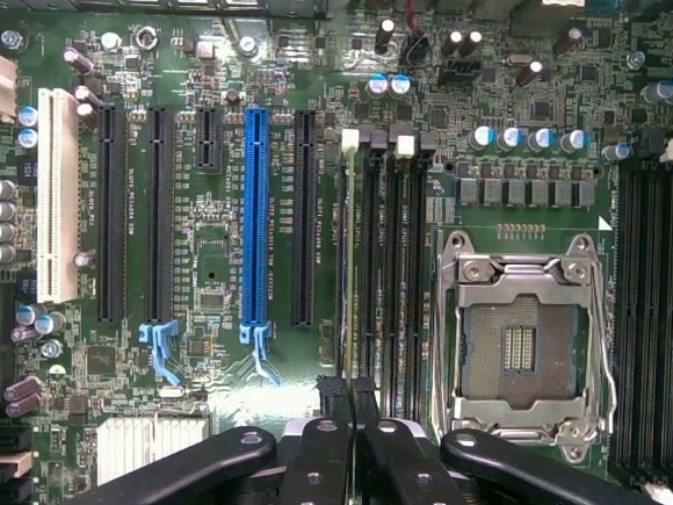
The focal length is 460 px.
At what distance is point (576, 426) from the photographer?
20.2 centimetres

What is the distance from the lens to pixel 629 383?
0.673 ft

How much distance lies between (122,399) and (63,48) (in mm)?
154

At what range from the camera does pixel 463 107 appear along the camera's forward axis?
0.200 m

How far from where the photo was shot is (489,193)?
198mm

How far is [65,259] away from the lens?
0.185 m

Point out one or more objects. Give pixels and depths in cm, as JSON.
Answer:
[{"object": "empty processor socket", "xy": [521, 337], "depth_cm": 20.2}, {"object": "ram", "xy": [349, 267], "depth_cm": 19.2}]

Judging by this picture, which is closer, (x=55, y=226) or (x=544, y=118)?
(x=55, y=226)

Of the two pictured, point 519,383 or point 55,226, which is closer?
point 55,226

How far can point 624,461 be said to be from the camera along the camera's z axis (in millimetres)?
205

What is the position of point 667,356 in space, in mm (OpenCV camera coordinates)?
(149, 47, 206)

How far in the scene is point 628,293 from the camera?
20.5 cm

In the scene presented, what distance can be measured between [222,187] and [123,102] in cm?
5.6

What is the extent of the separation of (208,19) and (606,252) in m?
0.203

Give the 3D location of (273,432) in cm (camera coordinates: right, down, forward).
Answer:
(-2.8, 7.9, 20.1)

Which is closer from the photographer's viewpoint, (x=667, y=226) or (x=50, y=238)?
(x=50, y=238)

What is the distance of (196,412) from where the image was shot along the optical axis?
0.198 meters

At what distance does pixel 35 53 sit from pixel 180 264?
0.109 m
